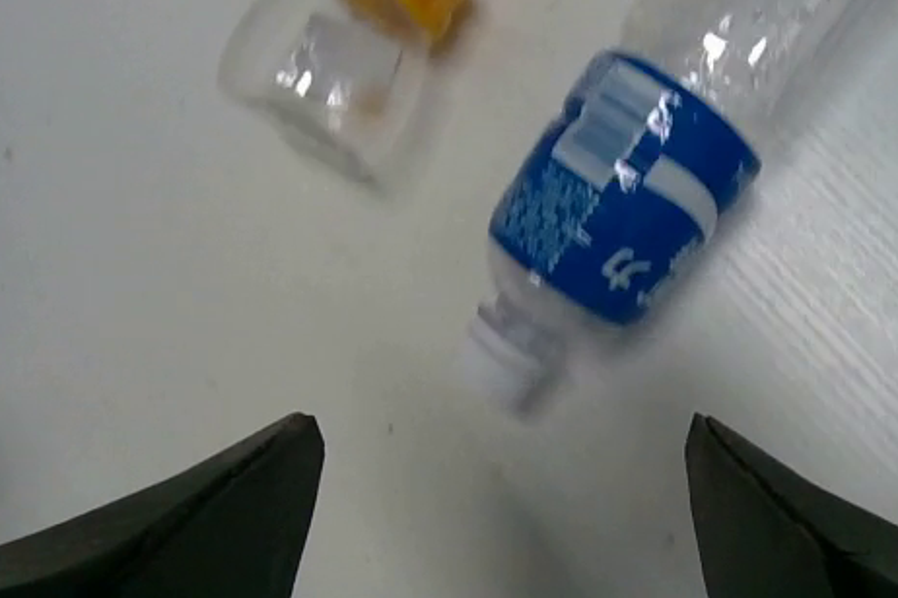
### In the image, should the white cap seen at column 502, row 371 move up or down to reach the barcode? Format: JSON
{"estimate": "up"}

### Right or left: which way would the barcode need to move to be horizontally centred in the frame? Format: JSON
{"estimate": "left"}

